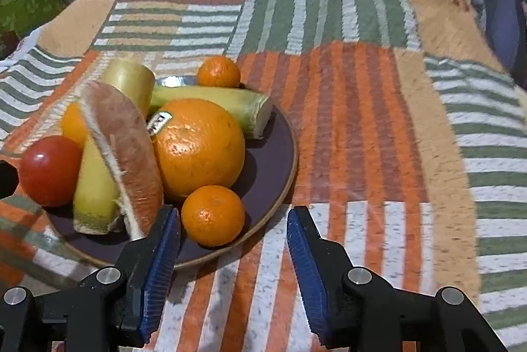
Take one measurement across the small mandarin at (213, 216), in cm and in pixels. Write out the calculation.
True span ≈ 3.4 cm
Endpoints: (201, 186), (225, 245)
Apparent span = √((225 - 201)² + (245 - 186)²) = 64 px
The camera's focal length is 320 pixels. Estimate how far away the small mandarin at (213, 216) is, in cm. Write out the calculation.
Depth = focal length × true span / apparent span = 320 × 3.4 / 64 = 17.0 cm
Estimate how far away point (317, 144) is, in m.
0.22
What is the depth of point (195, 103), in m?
0.20
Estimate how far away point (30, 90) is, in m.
0.36
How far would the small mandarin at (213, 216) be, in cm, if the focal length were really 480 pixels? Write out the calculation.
Depth = focal length × true span / apparent span = 480 × 3.4 / 64 = 25.5 cm
